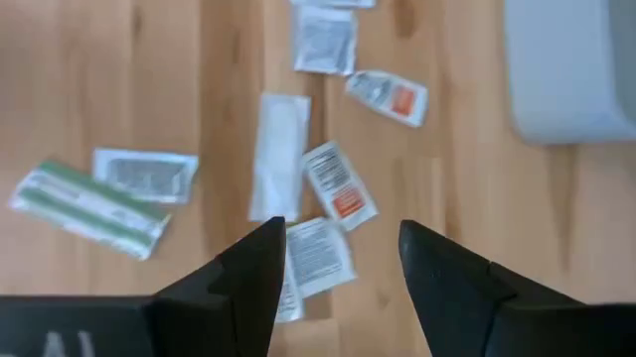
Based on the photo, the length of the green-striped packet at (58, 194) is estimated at 89 millimeters.
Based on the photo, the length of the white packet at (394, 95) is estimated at 65 millimeters.
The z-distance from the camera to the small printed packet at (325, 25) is 236 millimeters.
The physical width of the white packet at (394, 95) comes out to 32 millimeters.
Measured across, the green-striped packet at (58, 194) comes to 34 millimeters.
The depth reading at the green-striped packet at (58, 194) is 201 millimeters.
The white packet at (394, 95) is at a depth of 242 millimeters.
